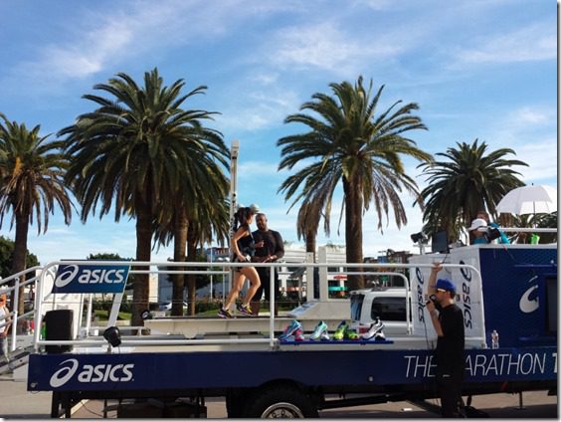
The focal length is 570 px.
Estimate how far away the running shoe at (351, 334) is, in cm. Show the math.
Edges: (343, 333), (358, 333)
True size parallel to the image plane: about 17.1 cm
Size in the image = 358 - 343 = 15 px
Distance = focal length * true size / size in the image = 570 * 17.1 / 15 = 649.8 cm
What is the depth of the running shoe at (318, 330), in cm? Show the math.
Edges: (309, 338), (329, 338)
True size parallel to the image plane: about 22.3 cm
Size in the image = 329 - 309 = 20 px
Distance = focal length * true size / size in the image = 570 * 22.3 / 20 = 635.5 cm
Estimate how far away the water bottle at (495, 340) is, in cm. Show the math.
Edges: (494, 329), (495, 349)
True size parallel to the image plane: about 21.2 cm
Size in the image = sqrt((495 - 494)^2 + (349 - 329)^2) = 20 px
Distance = focal length * true size / size in the image = 570 * 21.2 / 20 = 604.2 cm
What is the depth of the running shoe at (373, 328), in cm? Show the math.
Edges: (360, 337), (385, 337)
True size parallel to the image plane: about 27.7 cm
Size in the image = 385 - 360 = 25 px
Distance = focal length * true size / size in the image = 570 * 27.7 / 25 = 631.6 cm
